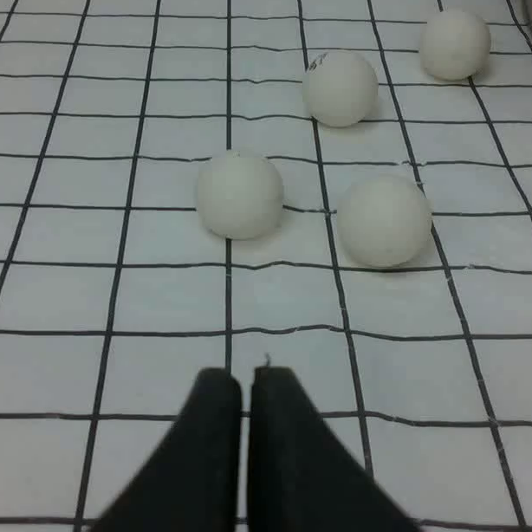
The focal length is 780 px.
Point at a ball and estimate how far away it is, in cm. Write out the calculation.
Location: (340, 78)
Opposite edges: (302, 89), (378, 89)
Apparent span = 378 - 302 = 76 px
Real span ≈ 3.9 cm
Distance from the camera = focal length × real span / apparent span = 780 × 3.9 / 76 = 40.0 cm
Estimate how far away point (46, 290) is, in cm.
32.6
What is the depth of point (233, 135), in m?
0.42
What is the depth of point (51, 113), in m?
0.43
